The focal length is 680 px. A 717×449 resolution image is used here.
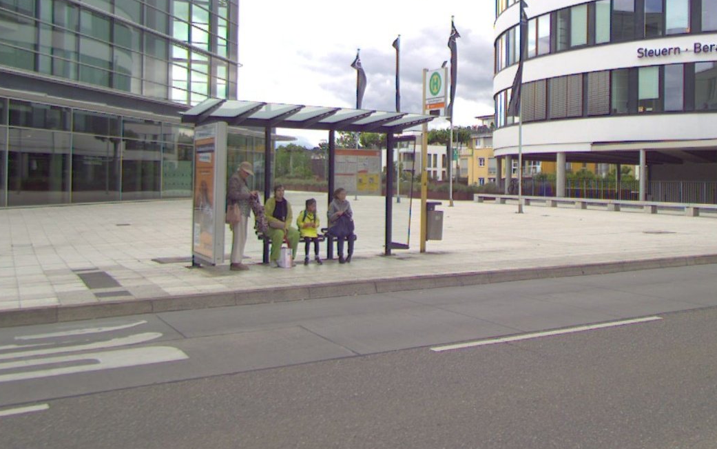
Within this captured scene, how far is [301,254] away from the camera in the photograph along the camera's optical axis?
37.5 feet

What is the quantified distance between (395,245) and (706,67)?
1163 inches

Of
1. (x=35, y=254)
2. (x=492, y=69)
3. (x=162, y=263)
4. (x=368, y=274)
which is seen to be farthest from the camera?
(x=492, y=69)

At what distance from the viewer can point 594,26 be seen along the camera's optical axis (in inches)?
1376

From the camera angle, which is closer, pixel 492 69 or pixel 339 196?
pixel 339 196

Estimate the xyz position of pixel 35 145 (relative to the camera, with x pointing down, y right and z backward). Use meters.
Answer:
(-5.91, -24.57, -53.41)

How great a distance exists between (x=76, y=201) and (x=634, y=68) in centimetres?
2688

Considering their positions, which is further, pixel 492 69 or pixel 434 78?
pixel 492 69

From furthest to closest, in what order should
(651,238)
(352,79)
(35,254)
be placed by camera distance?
(352,79)
(651,238)
(35,254)

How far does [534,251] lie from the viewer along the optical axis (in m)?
12.5

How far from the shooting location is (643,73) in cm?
3303

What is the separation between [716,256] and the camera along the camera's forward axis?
13007mm

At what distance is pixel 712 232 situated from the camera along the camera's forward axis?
16.6 metres

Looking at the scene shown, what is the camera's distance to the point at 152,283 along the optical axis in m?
8.99

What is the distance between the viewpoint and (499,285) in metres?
9.58

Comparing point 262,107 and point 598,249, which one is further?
point 598,249

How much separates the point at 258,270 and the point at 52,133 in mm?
49529

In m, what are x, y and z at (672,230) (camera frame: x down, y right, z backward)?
(0.15, 8.35, -17.56)

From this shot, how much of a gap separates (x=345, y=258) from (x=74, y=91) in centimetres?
2313

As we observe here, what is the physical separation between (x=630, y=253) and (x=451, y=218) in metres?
9.74

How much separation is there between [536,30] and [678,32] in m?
8.69

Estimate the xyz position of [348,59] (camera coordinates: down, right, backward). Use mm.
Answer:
(-9760, -543, -41371)

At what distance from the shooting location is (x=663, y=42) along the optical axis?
32100mm
